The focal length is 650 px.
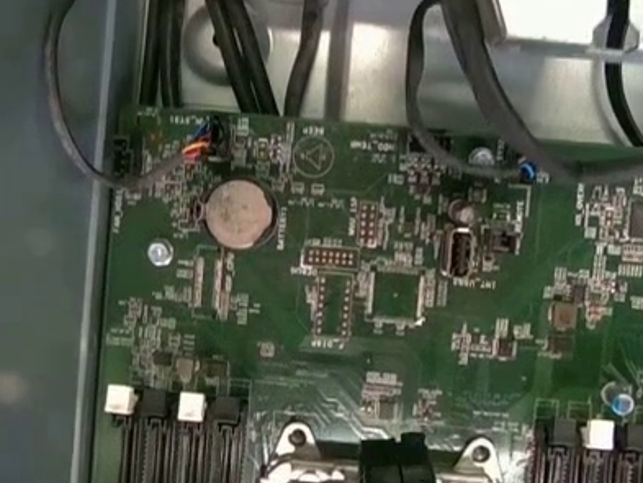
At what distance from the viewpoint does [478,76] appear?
0.128 metres

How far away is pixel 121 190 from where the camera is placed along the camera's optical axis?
7.90 inches

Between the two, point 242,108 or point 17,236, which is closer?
point 17,236

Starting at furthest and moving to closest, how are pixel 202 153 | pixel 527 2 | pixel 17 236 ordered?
pixel 202 153 → pixel 17 236 → pixel 527 2

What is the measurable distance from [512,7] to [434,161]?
8.5cm

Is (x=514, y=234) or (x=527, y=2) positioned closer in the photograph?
(x=527, y=2)

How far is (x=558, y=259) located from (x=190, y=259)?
0.365 feet

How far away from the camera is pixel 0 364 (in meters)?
0.155

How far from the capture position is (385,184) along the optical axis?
195 mm

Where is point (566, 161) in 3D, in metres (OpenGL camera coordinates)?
(0.067, 0.022, -0.171)

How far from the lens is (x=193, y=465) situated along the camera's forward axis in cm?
20.3

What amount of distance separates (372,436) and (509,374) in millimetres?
46

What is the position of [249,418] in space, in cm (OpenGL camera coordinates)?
(-2.2, -5.3, -20.3)

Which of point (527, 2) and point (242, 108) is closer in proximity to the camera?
point (527, 2)

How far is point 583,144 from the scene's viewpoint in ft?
0.622

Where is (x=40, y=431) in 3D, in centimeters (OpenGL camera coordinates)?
(-7.4, -5.0, -17.8)

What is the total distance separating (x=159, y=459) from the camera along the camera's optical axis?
203mm

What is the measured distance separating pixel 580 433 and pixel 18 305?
155 mm

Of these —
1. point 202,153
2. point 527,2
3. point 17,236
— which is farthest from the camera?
point 202,153

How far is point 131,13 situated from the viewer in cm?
20.1

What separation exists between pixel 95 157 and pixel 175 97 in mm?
35

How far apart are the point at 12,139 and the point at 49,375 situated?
6.6 cm

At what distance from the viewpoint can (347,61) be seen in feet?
0.678
